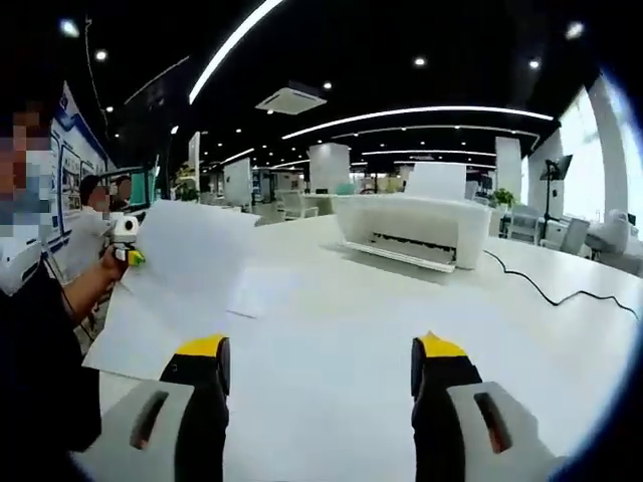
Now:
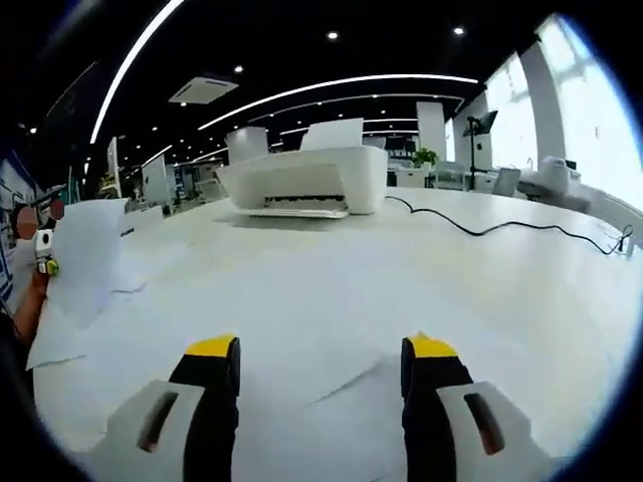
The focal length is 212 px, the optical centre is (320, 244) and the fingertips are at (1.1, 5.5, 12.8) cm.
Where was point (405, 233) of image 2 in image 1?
[504, 297]
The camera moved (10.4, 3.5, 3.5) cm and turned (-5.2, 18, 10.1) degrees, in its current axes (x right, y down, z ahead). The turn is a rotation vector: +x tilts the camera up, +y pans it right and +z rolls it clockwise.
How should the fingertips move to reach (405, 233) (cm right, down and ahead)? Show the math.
Match in image 1: (504, 297)
Lens distortion: too large to triangulate
Estimated depth: about 32.6 cm
Right of the camera: about 13.8 cm
Down from the camera: about -1.8 cm
From the fingertips = (right, down, depth) - fingertips = (13.8, -1.8, 32.6) - (1.1, 5.5, 12.8) = (12.7, -7.3, 19.8) cm
Between the fingers? no
